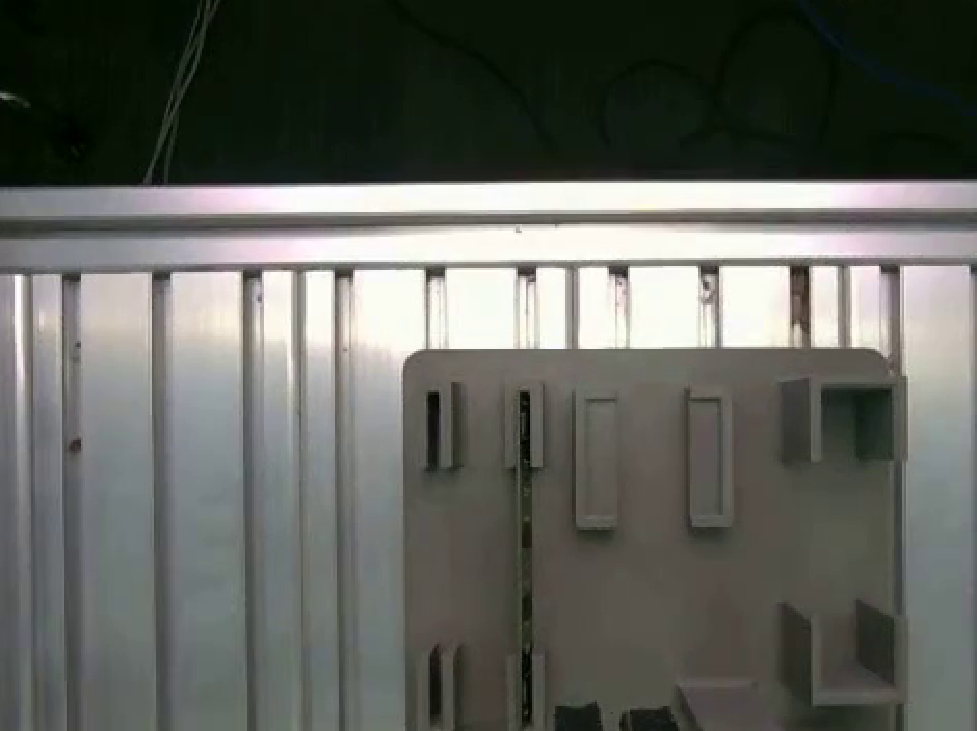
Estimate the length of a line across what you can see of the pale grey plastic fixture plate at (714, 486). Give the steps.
True size ≈ 20.8 cm
Opposite edges: (407, 579), (895, 576)
Size in pixels = √((895 − 407)² + (579 − 576)²) = 488 px
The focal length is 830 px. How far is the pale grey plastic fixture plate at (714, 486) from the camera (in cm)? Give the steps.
Depth = focal length × true size / size in pixels = 830 × 20.8 / 488 = 35.4 cm
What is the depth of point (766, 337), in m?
0.36
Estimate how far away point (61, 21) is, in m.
1.18
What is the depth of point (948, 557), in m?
0.36
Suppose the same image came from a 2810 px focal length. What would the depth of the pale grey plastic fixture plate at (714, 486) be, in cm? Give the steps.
Depth = focal length × true size / size in pixels = 2810 × 20.8 / 488 = 119.8 cm
